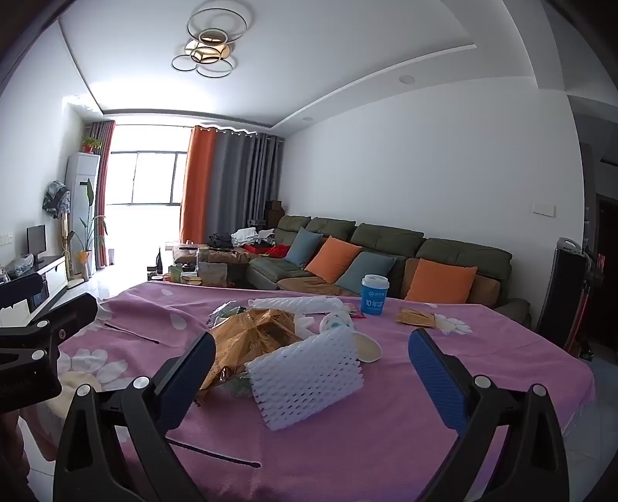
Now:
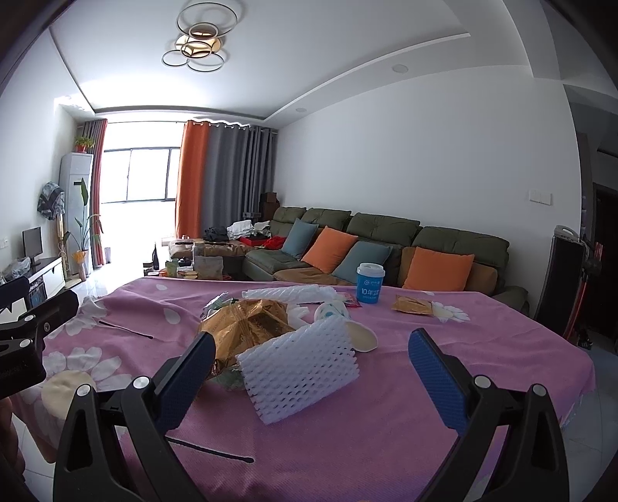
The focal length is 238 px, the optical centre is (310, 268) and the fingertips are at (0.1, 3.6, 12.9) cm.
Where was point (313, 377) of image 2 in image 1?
[319, 385]
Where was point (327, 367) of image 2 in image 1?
[333, 376]
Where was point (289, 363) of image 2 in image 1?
[297, 372]
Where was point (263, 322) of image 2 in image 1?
[271, 331]
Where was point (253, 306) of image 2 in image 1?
[261, 315]
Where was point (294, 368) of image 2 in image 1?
[301, 377]
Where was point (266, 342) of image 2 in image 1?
[275, 351]
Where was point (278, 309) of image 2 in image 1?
[286, 319]
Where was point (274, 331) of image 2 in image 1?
[281, 341]
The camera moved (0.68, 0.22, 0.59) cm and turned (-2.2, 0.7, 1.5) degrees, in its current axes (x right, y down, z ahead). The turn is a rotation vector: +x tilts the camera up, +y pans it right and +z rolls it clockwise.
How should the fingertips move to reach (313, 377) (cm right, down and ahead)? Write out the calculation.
In image 1: (319, 385)
Lens distortion: small
With the camera's turn undone = (319, 385) rotated by (2.2, -0.7, -1.5) degrees = (319, 374)
Disparity in x = 319 - 313 = 6 px, too small to triangulate
Depth by eye ≈ 20.5 cm
Right of the camera ≈ 0.2 cm
Down from the camera ≈ 10.1 cm
From the fingertips = (right, down, depth) - fingertips = (0.2, 10.1, 20.5) - (0.1, 3.6, 12.9) = (0.1, 6.5, 7.6) cm
Between the fingers? no
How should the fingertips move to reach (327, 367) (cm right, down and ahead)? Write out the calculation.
In image 1: (333, 376)
Lens distortion: small
With the camera's turn undone = (333, 376) rotated by (2.2, -0.7, -1.5) degrees = (332, 364)
Disparity in x = 332 - 327 = 5 px, too small to triangulate
Depth by eye ≈ 21.5 cm
Right of the camera ≈ 1.6 cm
Down from the camera ≈ 9.6 cm
From the fingertips = (right, down, depth) - fingertips = (1.6, 9.6, 21.5) - (0.1, 3.6, 12.9) = (1.5, 6.0, 8.6) cm
Between the fingers? no
